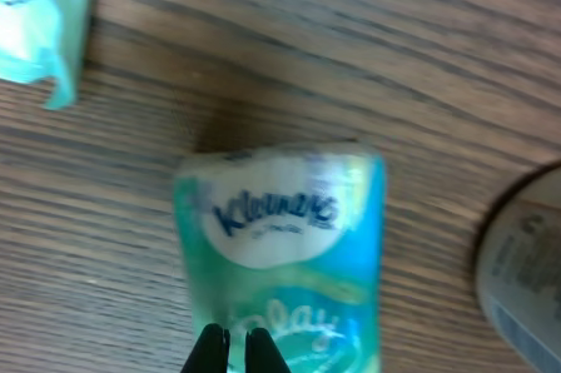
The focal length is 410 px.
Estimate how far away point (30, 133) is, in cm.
11.4
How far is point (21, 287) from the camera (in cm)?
12.9
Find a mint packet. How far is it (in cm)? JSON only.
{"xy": [281, 205], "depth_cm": 9.4}
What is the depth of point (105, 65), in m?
0.109
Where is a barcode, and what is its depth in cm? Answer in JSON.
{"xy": [536, 354], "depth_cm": 10.1}
